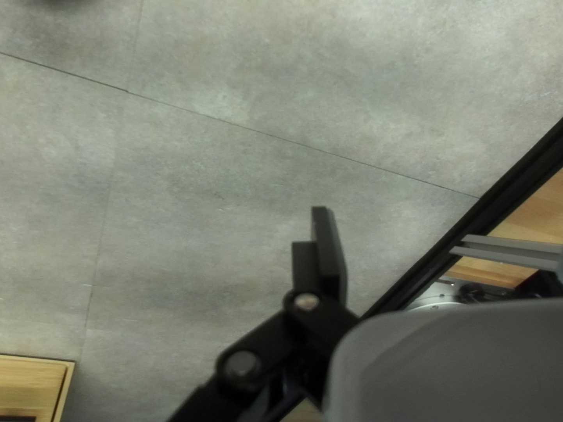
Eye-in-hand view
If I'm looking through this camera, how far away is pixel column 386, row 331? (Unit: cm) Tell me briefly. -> The distance between the lens and pixel column 386, row 331 is 7.9 cm.
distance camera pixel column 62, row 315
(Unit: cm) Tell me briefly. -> From where the picture was taken, pixel column 62, row 315 is about 45.8 cm away.
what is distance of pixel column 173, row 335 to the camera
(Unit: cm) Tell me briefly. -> Measured from the camera, pixel column 173, row 335 is 50.3 cm away.
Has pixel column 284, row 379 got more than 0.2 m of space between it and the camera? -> No
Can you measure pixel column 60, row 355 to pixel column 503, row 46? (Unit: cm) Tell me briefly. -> Pixel column 503, row 46 lies at a distance from pixel column 60, row 355 of about 55.8 cm.
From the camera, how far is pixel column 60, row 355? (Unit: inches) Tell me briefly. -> From where the picture was taken, pixel column 60, row 355 is about 20.5 in away.
